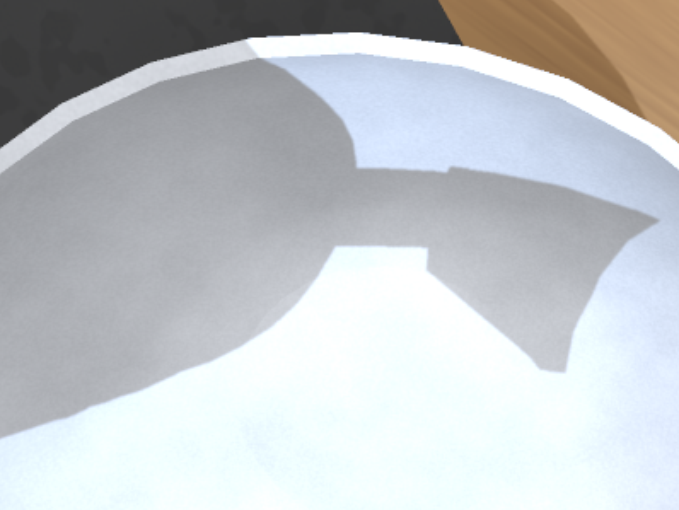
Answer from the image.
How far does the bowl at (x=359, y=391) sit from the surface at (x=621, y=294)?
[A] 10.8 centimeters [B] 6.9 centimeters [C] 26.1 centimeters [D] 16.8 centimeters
B
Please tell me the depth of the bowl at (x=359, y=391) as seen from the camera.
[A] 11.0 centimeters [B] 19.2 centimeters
B
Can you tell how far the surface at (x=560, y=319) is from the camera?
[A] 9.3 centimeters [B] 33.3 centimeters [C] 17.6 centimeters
C
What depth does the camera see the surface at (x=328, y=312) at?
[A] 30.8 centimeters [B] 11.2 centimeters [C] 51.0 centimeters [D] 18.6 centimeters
D
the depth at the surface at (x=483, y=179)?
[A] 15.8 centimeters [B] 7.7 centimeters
A
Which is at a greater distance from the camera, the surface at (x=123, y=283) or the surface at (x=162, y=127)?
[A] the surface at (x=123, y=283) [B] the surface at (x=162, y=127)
A
